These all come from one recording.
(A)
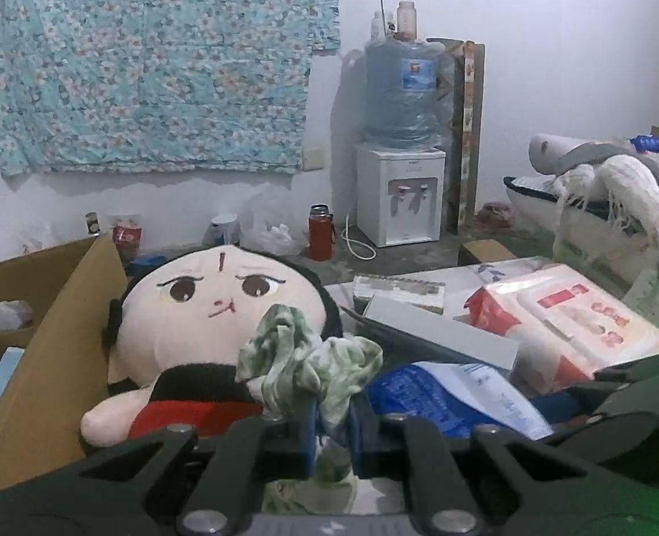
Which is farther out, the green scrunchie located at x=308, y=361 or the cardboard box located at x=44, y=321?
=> the cardboard box
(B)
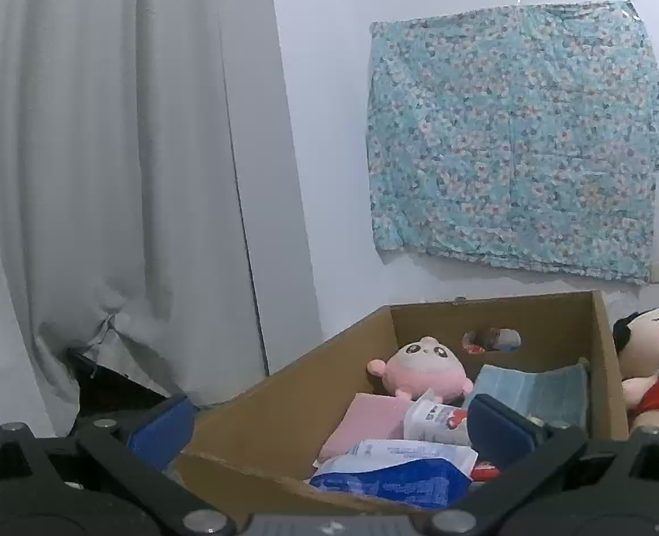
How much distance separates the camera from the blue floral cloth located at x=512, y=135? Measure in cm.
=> approx. 159.2 cm
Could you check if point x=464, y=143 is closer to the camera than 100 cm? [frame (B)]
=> no
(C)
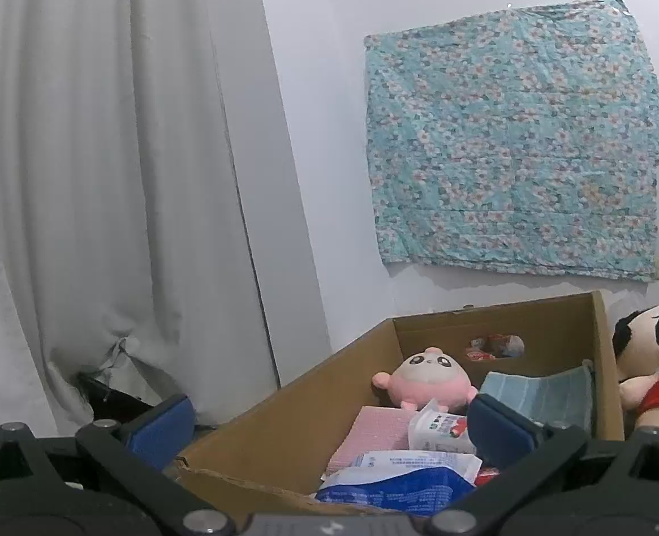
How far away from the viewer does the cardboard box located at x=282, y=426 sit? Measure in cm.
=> approx. 37.4 cm
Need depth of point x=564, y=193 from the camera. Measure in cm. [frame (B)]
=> approx. 153.1 cm
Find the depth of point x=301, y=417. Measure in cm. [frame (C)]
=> approx. 39.4 cm
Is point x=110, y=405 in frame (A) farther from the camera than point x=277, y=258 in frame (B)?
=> no
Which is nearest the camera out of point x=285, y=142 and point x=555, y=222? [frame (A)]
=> point x=555, y=222
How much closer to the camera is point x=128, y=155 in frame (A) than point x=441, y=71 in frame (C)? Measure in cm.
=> 25.3 cm
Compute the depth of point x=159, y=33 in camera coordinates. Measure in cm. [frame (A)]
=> approx. 128.2 cm
